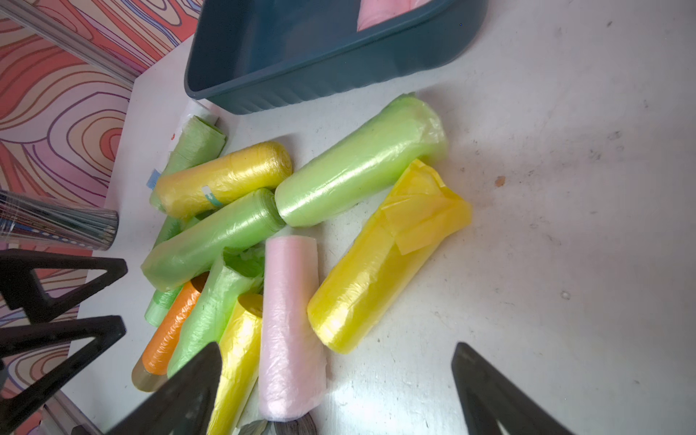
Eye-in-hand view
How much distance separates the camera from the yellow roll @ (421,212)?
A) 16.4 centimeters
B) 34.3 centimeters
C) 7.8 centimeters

A)

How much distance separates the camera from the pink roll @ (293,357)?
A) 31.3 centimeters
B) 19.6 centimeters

B)

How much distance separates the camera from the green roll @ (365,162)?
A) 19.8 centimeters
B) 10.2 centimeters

A)

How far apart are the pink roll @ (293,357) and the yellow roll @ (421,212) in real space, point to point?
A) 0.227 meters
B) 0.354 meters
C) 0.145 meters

C)

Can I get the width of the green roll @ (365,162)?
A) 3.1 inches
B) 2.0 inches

B)

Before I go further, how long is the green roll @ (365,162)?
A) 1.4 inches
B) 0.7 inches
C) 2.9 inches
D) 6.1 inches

D)

